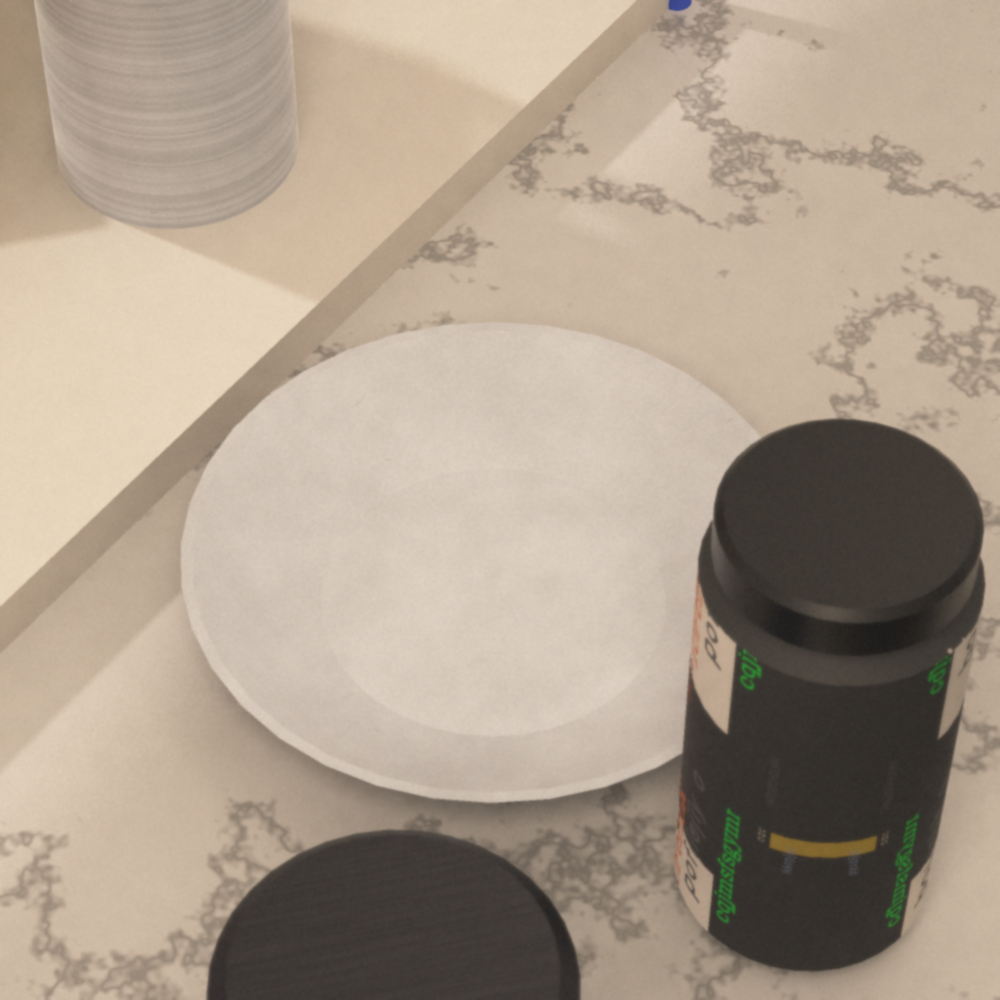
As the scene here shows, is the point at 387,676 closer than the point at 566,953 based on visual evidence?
No

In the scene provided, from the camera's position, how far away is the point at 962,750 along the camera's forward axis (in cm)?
76.0

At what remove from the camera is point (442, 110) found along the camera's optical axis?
0.90 metres

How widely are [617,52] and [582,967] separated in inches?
13.08

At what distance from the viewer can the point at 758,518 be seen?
63.0cm

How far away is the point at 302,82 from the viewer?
2.962 ft

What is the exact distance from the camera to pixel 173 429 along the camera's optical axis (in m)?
0.81

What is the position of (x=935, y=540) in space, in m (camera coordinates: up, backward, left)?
(-0.008, -0.626, -0.091)

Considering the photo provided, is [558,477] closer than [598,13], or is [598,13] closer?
[558,477]

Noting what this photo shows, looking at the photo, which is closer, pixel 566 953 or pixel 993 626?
pixel 566 953

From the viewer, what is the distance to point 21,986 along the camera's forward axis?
71.4 cm

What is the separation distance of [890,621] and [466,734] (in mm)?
172

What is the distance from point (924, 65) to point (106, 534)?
30.9 centimetres

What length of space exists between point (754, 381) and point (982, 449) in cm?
6.7

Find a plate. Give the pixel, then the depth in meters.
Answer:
[464, 559], 0.796 meters

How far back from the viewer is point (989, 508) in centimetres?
81.3

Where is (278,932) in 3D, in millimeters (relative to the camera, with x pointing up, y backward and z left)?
(-86, -595, 44)

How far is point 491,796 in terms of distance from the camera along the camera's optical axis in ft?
2.36
